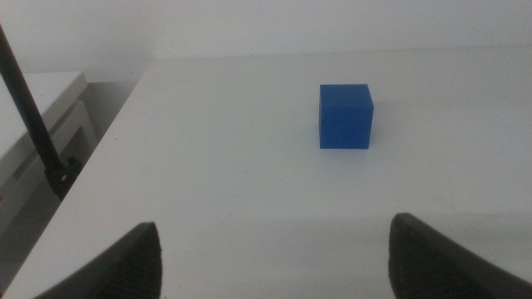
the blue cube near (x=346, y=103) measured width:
48 millimeters.
